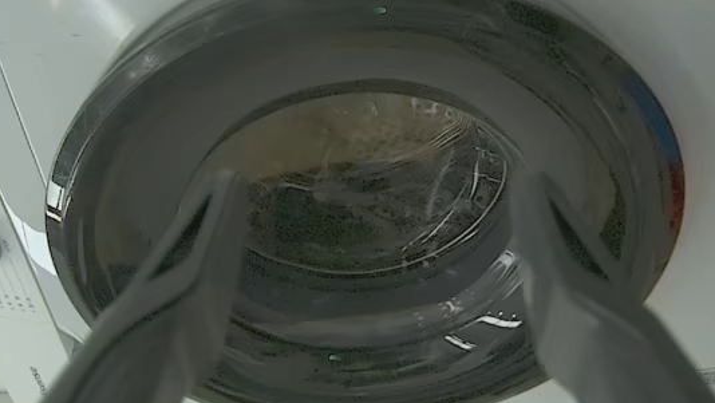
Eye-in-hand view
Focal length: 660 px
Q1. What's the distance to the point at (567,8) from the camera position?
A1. Roughly 43.6 cm.

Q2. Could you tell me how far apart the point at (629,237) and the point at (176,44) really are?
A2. 35.6 cm or so.

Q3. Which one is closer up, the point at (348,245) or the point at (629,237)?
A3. The point at (629,237) is the nearer one.

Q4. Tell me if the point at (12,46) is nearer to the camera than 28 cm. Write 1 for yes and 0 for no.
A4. 0

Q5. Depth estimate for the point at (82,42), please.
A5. It's 43.6 cm away.

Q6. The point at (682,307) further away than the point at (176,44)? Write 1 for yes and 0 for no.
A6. 1

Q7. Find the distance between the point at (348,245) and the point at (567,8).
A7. About 30.2 cm.

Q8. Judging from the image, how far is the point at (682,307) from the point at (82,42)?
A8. About 57.8 cm.

